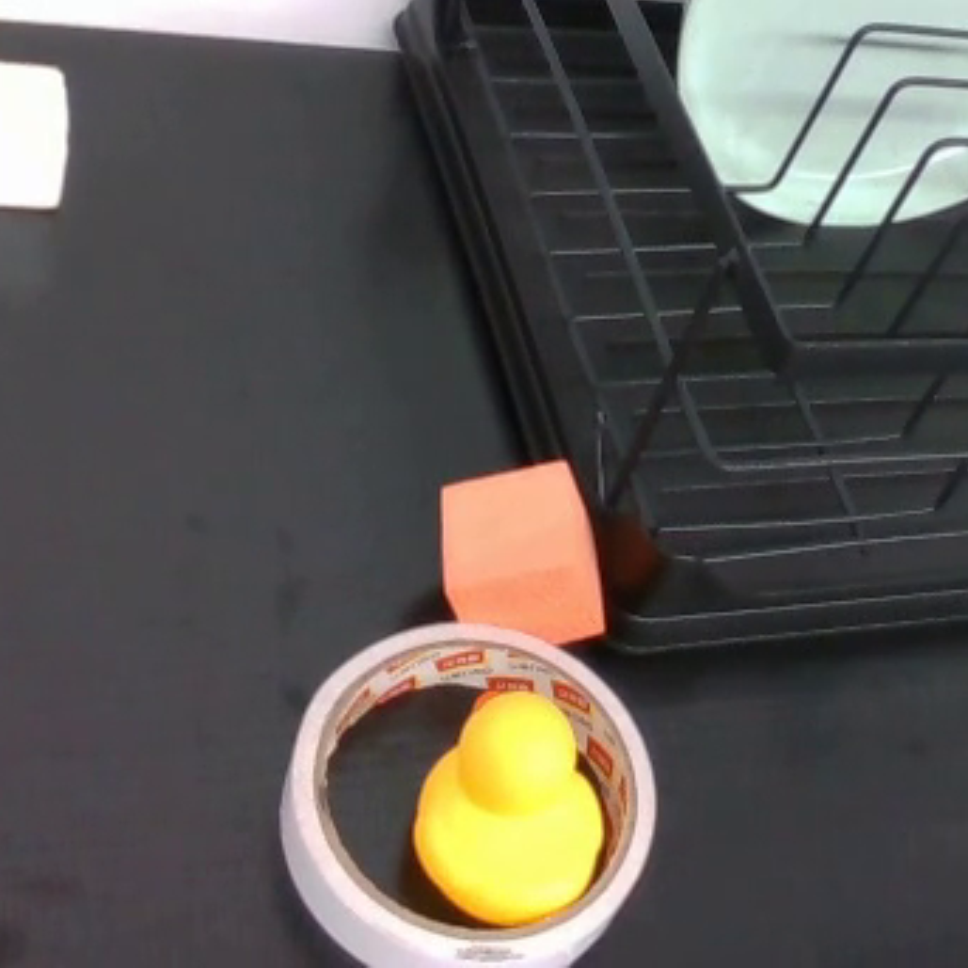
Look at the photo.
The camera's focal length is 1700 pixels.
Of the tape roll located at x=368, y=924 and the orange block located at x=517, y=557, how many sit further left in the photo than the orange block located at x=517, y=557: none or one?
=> one
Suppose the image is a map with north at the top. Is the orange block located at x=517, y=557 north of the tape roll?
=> yes
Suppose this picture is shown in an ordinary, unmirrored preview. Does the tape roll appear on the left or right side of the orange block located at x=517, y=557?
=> left
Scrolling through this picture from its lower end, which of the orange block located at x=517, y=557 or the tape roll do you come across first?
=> the tape roll
